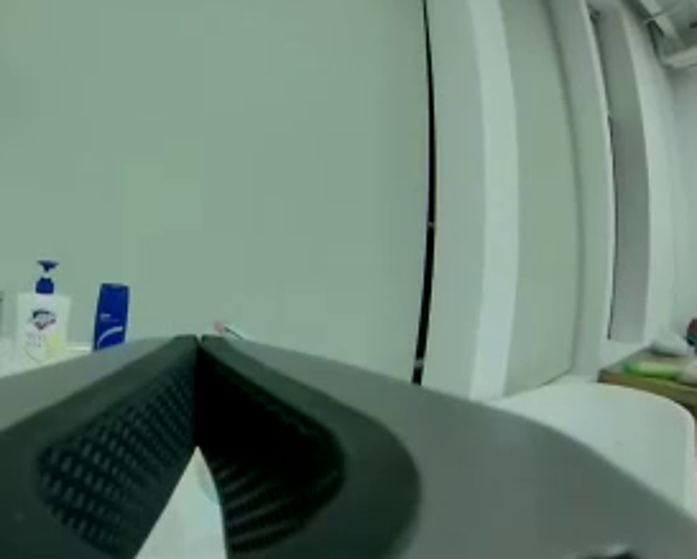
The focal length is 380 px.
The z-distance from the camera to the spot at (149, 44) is 70.0 cm.
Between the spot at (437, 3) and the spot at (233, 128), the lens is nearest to the spot at (233, 128).
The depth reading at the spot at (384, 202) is 120.3 cm.
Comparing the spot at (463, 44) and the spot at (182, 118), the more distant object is the spot at (463, 44).
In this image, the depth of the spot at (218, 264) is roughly 89.8 cm.
